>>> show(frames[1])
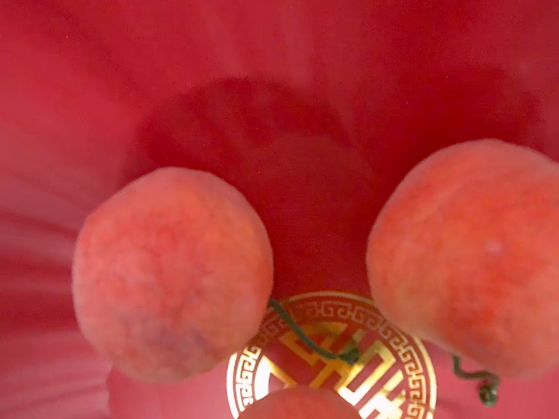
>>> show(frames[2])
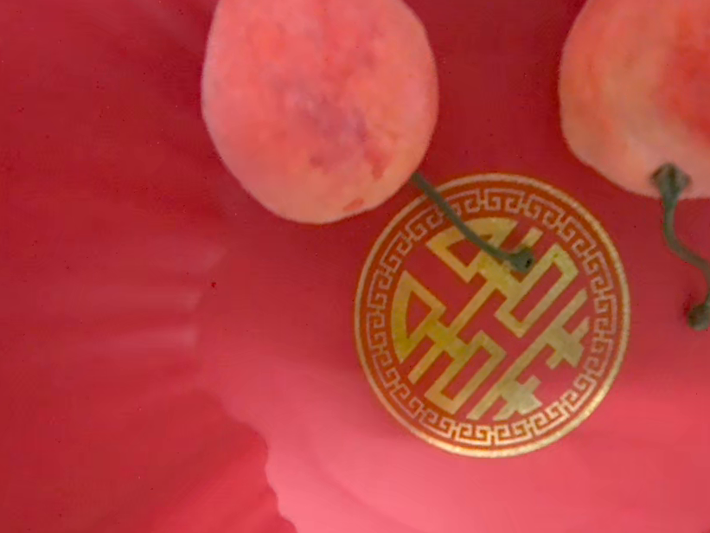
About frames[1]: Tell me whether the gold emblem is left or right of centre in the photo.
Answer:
right
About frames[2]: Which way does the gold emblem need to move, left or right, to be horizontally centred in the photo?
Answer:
left
